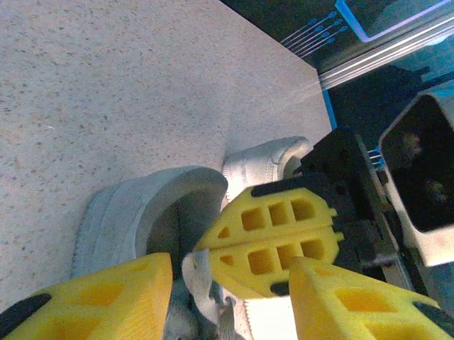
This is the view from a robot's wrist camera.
Q1. Can you confirm the shoe located at (268, 162) lies to the right of the end effector?
1) No 2) Yes
A1. 2) Yes

Q2. What's the range from the camera to the shoe located at (268, 162)?
1) 33.4 cm 2) 18.6 cm
A2. 1) 33.4 cm

